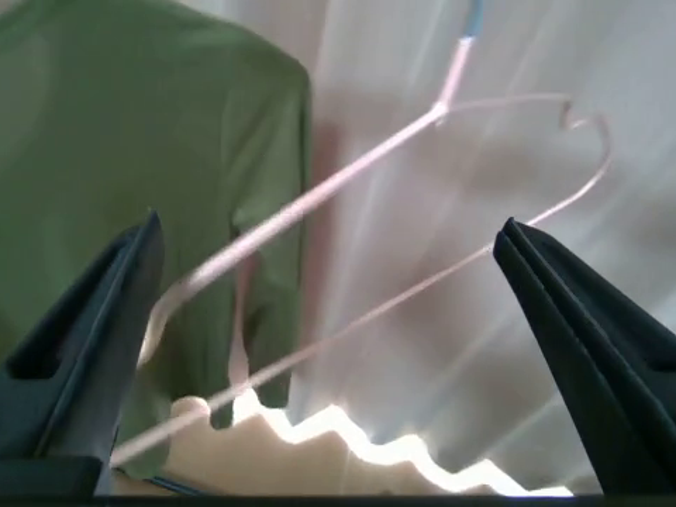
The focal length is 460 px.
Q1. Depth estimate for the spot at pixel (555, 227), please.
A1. About 53.2 centimeters.

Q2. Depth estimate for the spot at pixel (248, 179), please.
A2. About 44.5 centimeters.

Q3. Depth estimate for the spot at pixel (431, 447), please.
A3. About 106.9 centimeters.

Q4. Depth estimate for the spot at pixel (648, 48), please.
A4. About 36.4 centimeters.

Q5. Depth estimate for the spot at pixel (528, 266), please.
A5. About 14.8 centimeters.

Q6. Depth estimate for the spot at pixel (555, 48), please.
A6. About 36.9 centimeters.

